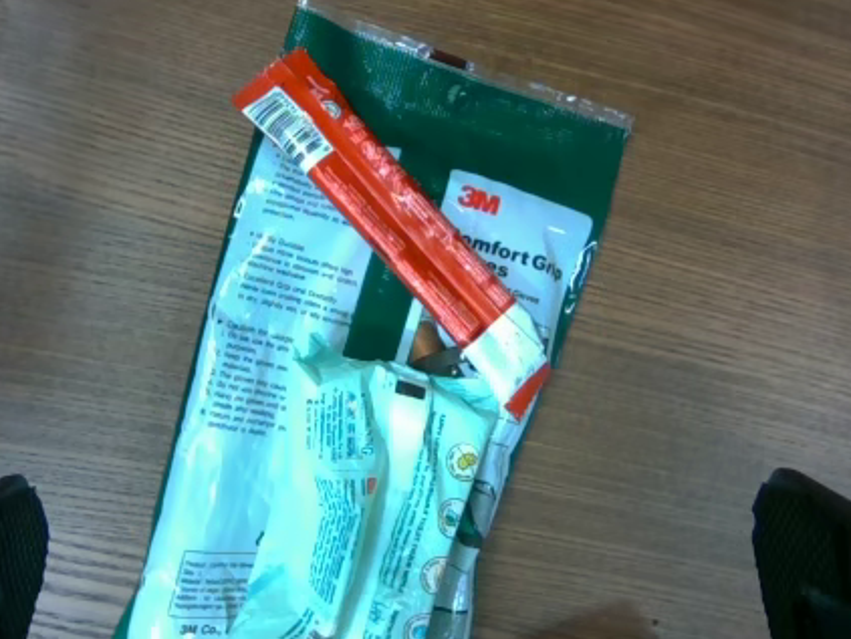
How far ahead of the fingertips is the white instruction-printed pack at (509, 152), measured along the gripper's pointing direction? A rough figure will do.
Approx. 180 millimeters
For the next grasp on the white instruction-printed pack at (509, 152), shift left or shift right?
Right
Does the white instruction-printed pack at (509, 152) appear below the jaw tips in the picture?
No
